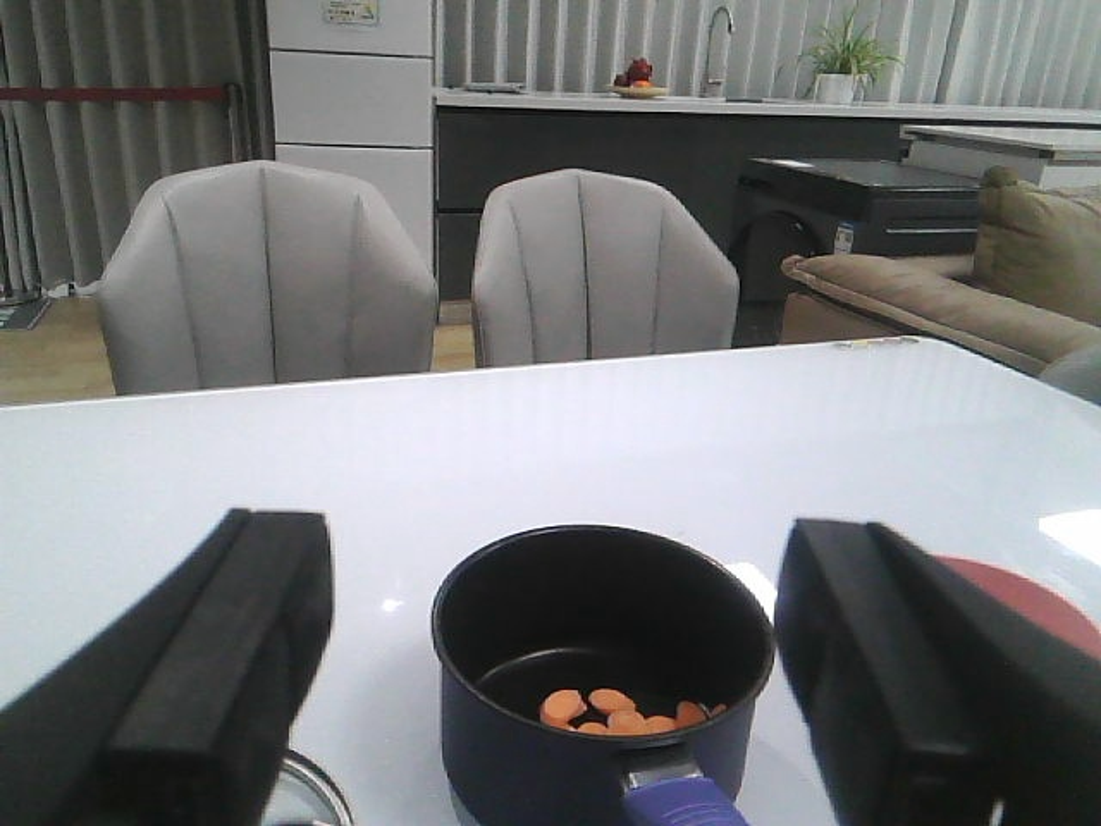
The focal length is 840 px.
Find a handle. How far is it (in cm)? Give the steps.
Pixel: (685, 801)
Edges: (625, 801), (730, 801)
Apparent span = 730 − 625 = 105 px
Physical span ≈ 4.1 cm
Distance from the camera = focal length × physical span ÷ apparent span = 840 × 4.1 ÷ 105 = 32.8 cm
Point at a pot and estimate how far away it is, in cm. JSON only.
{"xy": [572, 606], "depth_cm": 50.4}
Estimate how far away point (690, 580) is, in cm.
47.0
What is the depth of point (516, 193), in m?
1.409
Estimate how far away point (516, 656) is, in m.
0.503
